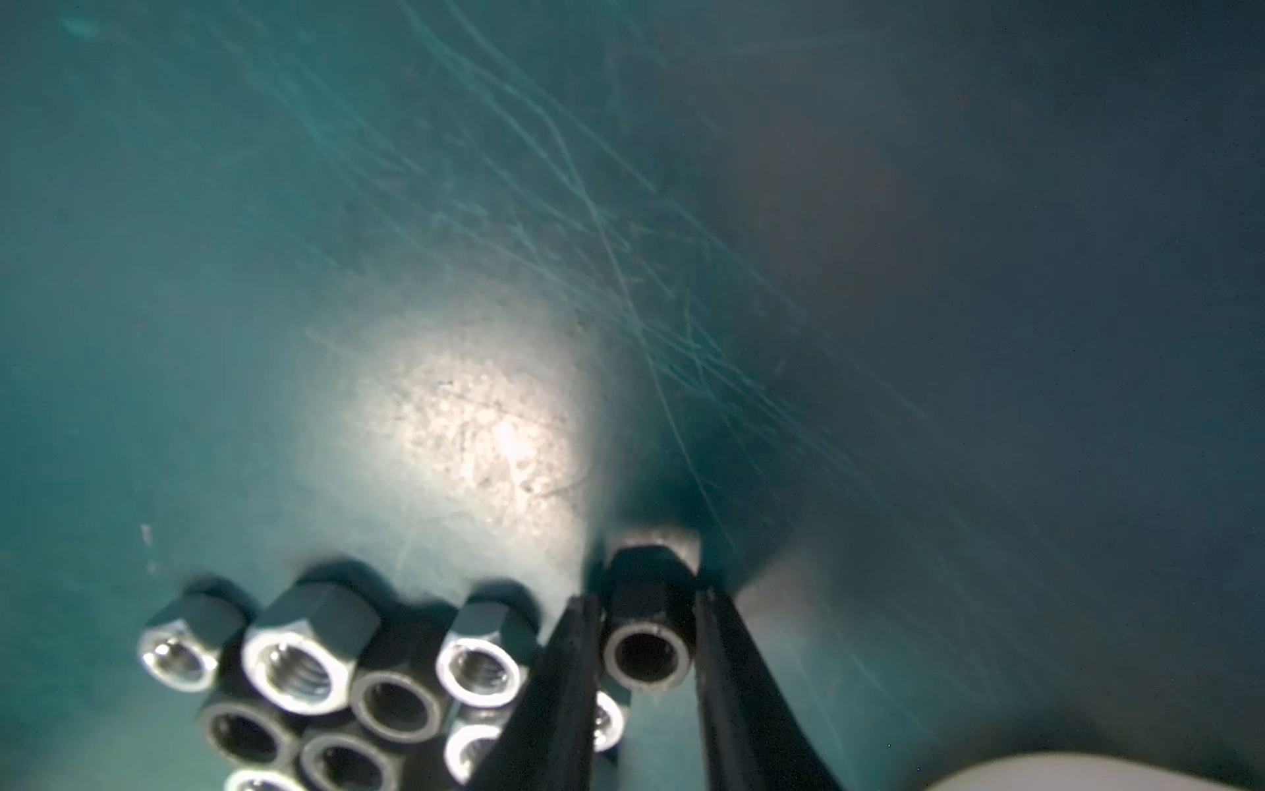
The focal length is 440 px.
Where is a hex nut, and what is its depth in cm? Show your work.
Pixel: (305, 641)
Edges: (251, 624), (356, 664)
Apparent size = √((356 - 251)² + (664 - 624)²) = 112 px
Real size ≈ 2.4 cm
Distance from the camera = focal length · real size / apparent size = 440 · 2.4 / 112 = 9.4 cm
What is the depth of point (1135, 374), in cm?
7.2
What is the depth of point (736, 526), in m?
0.088
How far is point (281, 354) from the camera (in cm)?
8.7
